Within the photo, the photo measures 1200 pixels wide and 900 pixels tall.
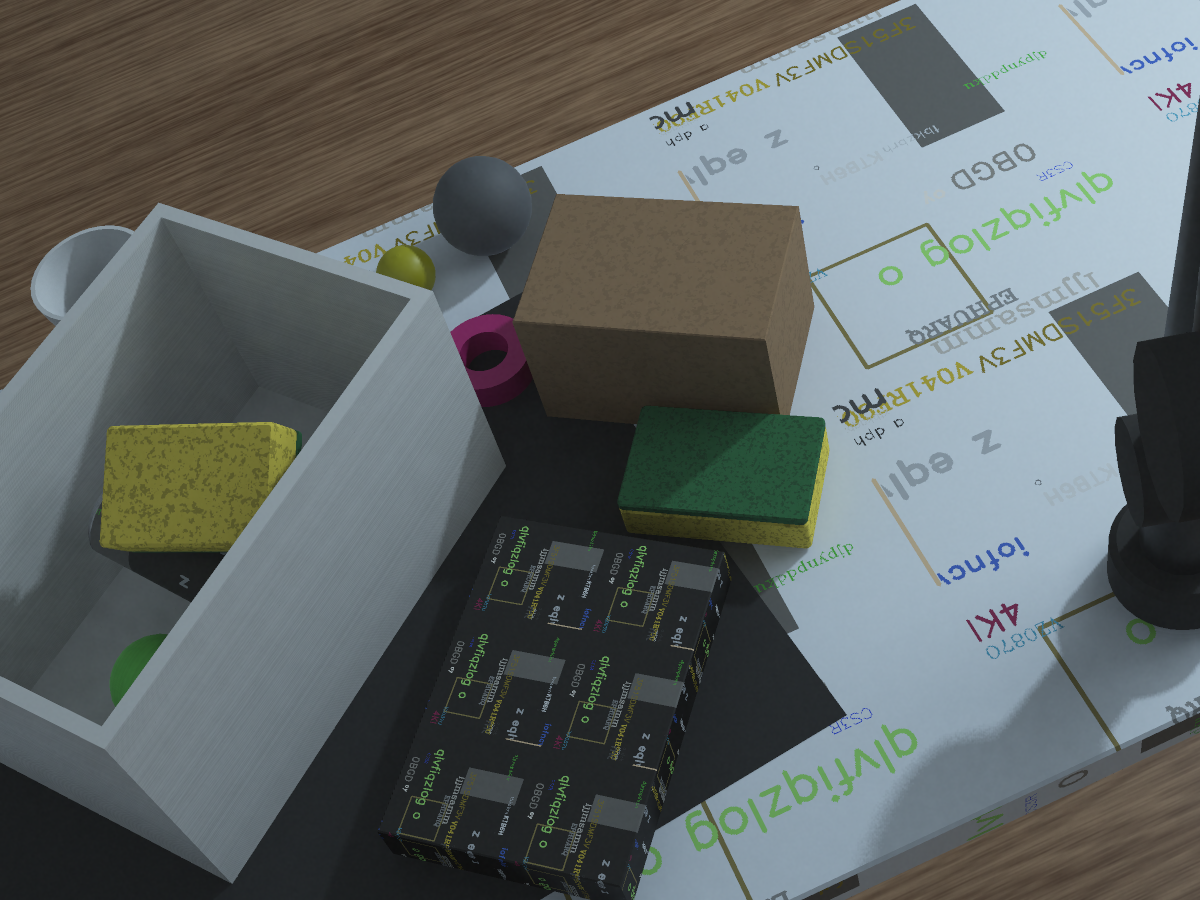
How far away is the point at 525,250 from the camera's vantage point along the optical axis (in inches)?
48.06

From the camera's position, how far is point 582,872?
0.92 m

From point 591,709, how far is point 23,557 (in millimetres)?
348

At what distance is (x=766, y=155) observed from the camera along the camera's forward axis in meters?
1.23

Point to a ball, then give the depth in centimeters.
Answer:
(482, 206), 117.3 centimeters

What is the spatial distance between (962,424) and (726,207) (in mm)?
192

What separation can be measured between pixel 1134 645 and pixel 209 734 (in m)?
0.49

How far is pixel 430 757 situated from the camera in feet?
3.20

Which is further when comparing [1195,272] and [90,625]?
[90,625]

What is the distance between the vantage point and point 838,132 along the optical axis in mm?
1227

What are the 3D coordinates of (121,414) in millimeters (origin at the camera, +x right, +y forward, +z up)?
(-289, 1082, 21)

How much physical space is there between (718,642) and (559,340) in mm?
201

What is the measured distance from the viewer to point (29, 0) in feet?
8.63

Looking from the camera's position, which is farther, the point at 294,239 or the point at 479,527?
the point at 294,239

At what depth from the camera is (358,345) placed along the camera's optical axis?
1064 millimetres

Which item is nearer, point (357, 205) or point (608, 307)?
point (608, 307)

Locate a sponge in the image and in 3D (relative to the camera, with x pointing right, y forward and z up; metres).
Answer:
(725, 476), at (0.073, 1.042, -0.015)

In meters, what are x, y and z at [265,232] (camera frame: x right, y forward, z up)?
(-0.420, 2.254, 0.273)

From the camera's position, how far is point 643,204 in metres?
1.09
